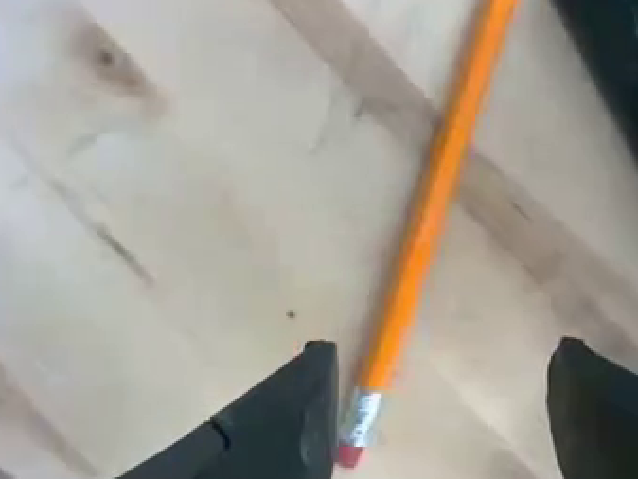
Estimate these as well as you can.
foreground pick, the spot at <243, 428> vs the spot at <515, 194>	spot at <243, 428>
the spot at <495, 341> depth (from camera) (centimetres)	16
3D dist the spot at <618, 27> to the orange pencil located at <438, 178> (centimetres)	6
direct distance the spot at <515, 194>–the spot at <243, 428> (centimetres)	11
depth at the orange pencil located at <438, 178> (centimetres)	15
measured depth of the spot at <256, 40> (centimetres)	15
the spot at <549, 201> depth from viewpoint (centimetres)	15
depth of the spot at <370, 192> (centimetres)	15
